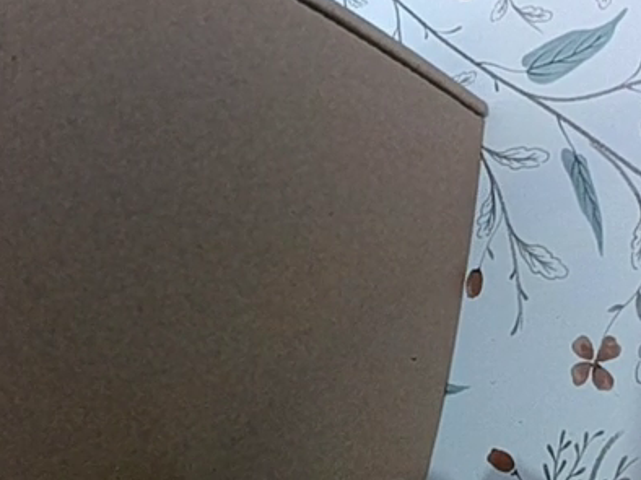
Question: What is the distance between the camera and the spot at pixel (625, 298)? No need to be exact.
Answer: 120 mm

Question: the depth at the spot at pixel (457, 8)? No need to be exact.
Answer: 174 mm

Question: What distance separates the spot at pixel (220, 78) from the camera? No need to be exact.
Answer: 96 mm

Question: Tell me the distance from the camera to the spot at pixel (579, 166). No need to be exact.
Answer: 134 mm

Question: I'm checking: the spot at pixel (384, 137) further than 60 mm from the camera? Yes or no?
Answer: yes

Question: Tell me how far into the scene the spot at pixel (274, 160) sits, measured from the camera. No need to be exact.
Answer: 106 mm

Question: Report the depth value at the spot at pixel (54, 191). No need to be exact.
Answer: 77 mm

